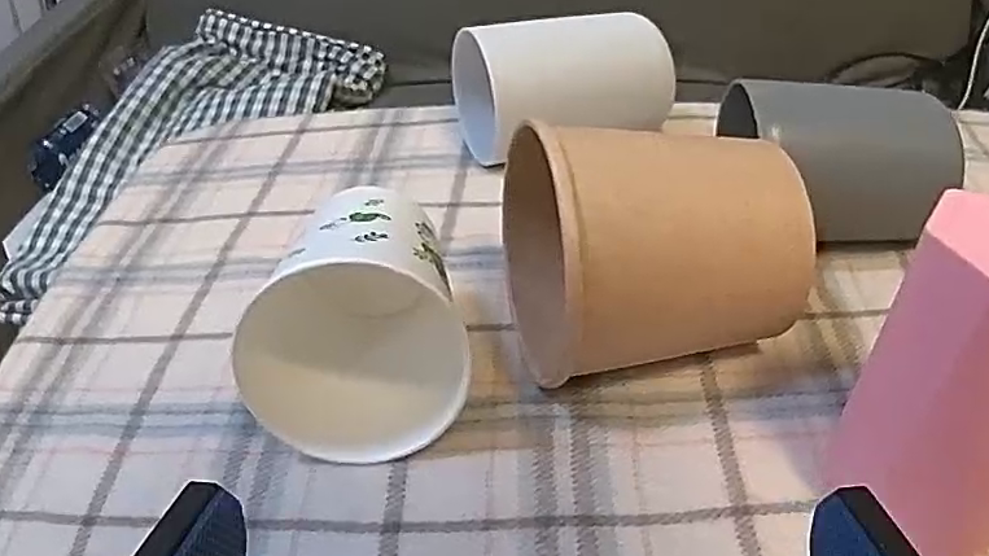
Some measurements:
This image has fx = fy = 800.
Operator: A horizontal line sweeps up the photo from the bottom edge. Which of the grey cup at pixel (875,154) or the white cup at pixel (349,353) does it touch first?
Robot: The white cup
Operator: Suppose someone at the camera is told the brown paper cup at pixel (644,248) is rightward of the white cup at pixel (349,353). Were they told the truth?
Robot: Yes
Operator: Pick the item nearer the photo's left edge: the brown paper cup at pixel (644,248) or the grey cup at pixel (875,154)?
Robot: The brown paper cup
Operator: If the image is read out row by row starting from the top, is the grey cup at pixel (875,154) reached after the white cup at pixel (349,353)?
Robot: No
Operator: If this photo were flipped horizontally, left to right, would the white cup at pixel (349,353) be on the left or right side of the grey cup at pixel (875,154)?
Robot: Right
